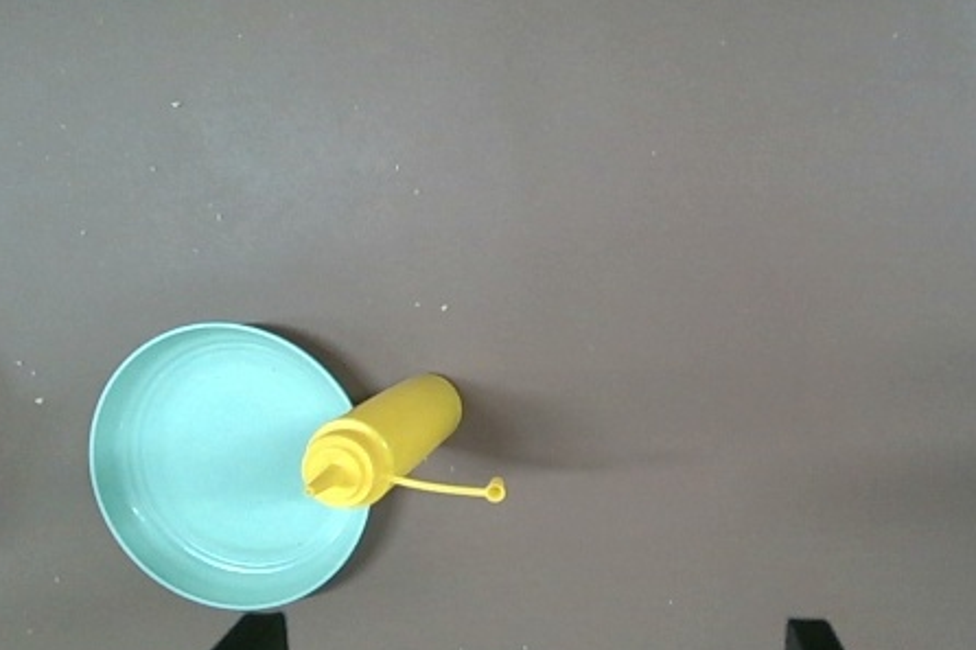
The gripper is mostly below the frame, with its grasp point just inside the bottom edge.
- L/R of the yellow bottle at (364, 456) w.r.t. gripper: left
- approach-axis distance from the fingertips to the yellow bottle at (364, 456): 25.7 centimetres
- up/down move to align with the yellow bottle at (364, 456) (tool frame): down 3.3 centimetres
